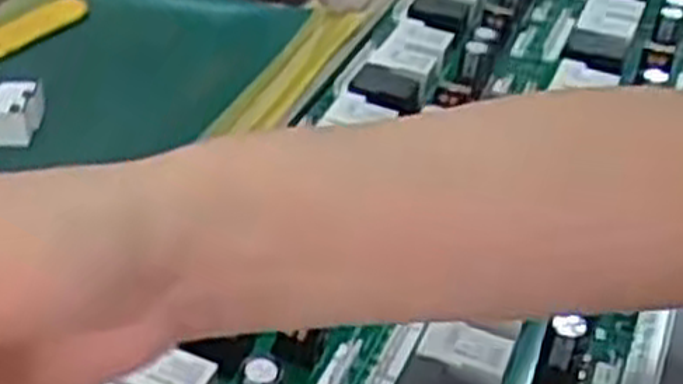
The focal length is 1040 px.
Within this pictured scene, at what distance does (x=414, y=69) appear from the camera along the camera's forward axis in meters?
0.56

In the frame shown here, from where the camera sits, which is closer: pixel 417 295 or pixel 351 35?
pixel 417 295

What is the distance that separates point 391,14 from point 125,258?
436 millimetres

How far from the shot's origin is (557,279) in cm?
31.6

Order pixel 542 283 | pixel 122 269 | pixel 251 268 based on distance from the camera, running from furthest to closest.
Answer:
pixel 542 283 → pixel 251 268 → pixel 122 269

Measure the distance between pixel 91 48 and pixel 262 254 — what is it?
0.37 m

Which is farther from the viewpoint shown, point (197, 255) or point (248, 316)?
point (248, 316)

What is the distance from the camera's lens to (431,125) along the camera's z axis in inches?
11.66

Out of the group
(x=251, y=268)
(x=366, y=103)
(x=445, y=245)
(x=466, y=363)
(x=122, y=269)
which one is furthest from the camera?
(x=366, y=103)

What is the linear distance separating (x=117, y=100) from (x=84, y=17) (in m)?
0.05

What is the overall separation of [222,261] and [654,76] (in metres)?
0.38

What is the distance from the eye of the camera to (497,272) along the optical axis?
0.991 feet

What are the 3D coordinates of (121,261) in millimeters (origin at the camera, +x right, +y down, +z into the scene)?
(-49, 16, 229)

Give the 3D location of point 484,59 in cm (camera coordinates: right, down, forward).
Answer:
(7.7, -7.2, 56.5)

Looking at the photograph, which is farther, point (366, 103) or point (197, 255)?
point (366, 103)

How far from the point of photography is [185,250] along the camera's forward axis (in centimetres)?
23.9

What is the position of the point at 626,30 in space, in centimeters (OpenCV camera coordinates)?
(16.4, -9.4, 61.3)

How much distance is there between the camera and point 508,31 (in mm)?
618

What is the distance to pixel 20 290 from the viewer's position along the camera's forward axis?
0.20 metres

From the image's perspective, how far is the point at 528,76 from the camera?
0.59 metres

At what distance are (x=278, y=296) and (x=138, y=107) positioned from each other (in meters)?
0.37

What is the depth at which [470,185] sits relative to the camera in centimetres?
29.3
